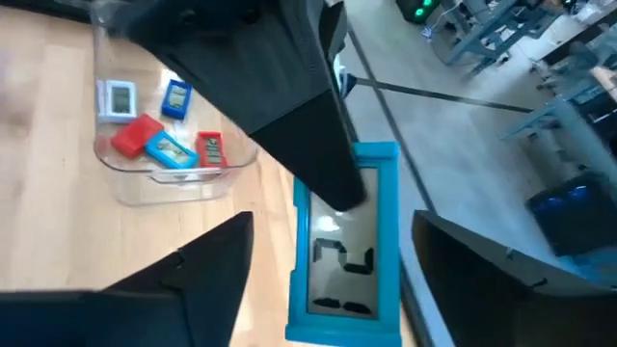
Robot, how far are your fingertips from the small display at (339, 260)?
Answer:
Distance is 1.3cm.
